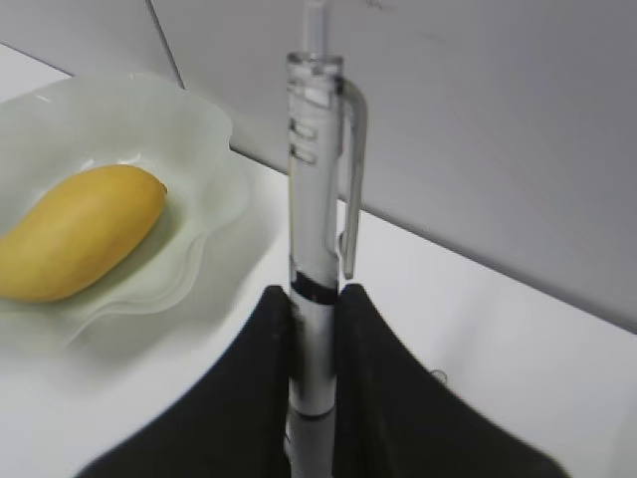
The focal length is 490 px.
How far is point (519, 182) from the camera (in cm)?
25.9
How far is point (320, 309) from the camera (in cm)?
10.9
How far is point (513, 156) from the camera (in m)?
0.25
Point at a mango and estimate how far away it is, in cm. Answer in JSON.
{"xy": [94, 218], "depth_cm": 30.3}
